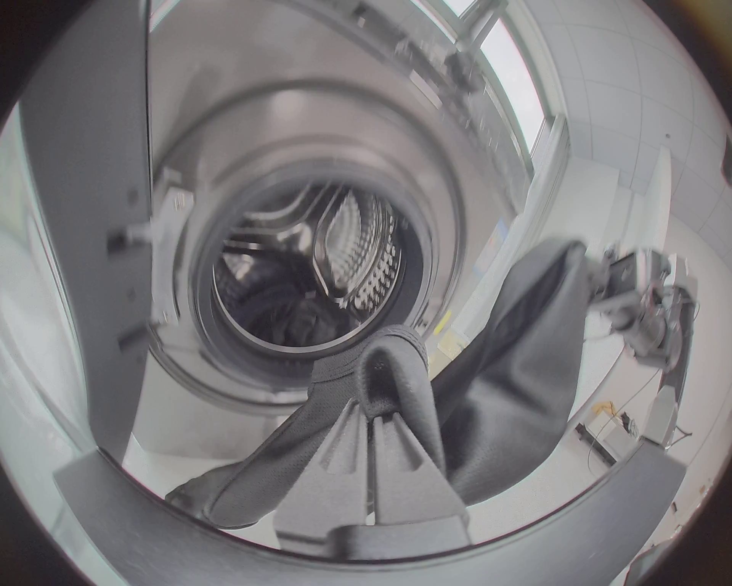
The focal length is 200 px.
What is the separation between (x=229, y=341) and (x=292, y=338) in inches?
5.31

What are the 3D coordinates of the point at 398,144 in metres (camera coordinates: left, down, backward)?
(-0.034, -0.156, -0.176)

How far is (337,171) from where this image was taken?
16.4cm

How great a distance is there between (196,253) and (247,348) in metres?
0.184

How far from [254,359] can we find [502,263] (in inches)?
77.58

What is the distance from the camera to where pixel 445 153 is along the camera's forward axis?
196 millimetres

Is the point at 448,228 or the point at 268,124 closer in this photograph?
the point at 268,124

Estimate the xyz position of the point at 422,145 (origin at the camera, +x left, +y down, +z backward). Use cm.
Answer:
(-6.4, -16.4, -18.4)

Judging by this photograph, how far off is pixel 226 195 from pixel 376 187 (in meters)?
0.141

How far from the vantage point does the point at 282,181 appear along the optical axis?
148mm

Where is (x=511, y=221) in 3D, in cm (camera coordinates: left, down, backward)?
(-28.5, -14.0, -31.8)

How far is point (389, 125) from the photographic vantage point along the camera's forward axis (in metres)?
0.160

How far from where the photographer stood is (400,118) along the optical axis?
0.157 metres

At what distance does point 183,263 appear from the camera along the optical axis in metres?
0.137

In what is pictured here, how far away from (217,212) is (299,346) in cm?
28.8

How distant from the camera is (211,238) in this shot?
139 millimetres

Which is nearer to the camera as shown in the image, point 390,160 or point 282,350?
point 390,160

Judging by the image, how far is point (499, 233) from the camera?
0.325 meters

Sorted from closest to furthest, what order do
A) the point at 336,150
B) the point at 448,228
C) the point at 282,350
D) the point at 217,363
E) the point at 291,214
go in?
the point at 336,150
the point at 217,363
the point at 448,228
the point at 282,350
the point at 291,214

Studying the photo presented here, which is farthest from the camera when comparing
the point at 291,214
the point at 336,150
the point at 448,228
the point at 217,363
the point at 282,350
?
the point at 291,214

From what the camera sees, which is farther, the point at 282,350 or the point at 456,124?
the point at 282,350

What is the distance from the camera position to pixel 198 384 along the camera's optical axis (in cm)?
20.3

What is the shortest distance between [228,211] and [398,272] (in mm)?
271
